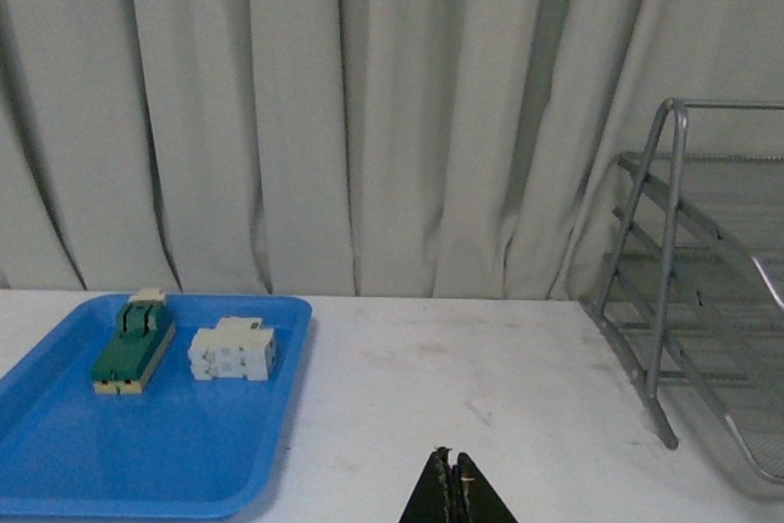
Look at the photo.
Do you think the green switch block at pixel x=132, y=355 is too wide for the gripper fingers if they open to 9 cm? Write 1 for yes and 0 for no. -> 0
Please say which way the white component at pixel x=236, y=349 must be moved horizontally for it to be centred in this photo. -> right
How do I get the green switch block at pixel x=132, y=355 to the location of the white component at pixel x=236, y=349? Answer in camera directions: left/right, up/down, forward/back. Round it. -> 10 cm right, 1 cm up, 0 cm back
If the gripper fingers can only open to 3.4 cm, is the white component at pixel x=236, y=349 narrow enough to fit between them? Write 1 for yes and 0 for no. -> 0
